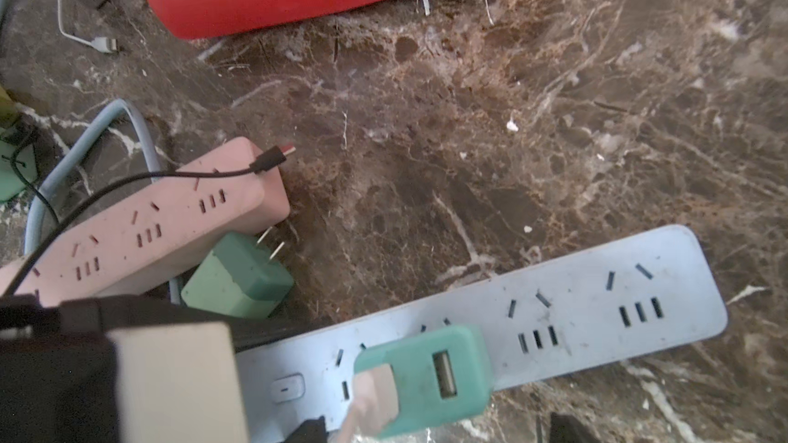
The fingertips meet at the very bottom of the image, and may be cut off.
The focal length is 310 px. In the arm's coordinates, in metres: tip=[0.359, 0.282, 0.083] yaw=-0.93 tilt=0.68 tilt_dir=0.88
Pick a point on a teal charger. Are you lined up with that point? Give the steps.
Teal charger: pixel (441, 366)
Going straight down, the gripper lands at: (445, 423)
Offset right in the image ~ -0.002 m
Offset up in the image ~ 0.018 m
Image right, in the arm's axes = (cos(yaw), sin(yaw)) = (cos(-0.93), sin(-0.93)) = (0.598, -0.802)
Image up, in the arm's axes = (-sin(yaw), cos(yaw)) = (0.802, 0.598)
Move = offset right * image right + offset up * image up = -0.002 * (0.598, -0.802) + 0.018 * (0.802, 0.598) = (0.013, 0.012) m
Target = tip + move = (0.359, 0.282) + (0.013, 0.012) = (0.372, 0.294) m
Length of the move = sqrt(0.013**2 + 0.012**2) = 0.018 m
Lined up (within 0.02 m)? 0.018 < 0.02, so yes
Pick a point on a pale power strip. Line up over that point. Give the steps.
Pale power strip: pixel (137, 244)
Going straight down, the gripper lands at: (445, 423)
Offset right in the image ~ -0.183 m
Offset up in the image ~ 0.071 m
Image right, in the arm's axes = (cos(yaw), sin(yaw)) = (cos(-0.93), sin(-0.93)) = (0.598, -0.802)
Image up, in the arm's axes = (-sin(yaw), cos(yaw)) = (0.802, 0.598)
Move = offset right * image right + offset up * image up = -0.183 * (0.598, -0.802) + 0.071 * (0.802, 0.598) = (-0.052, 0.189) m
Target = tip + move = (0.359, 0.282) + (-0.052, 0.189) = (0.307, 0.471) m
Length of the move = sqrt((-0.052)**2 + 0.189**2) = 0.196 m
Lined up before the move (within 0.02 m)? 0.196 >= 0.02, so no
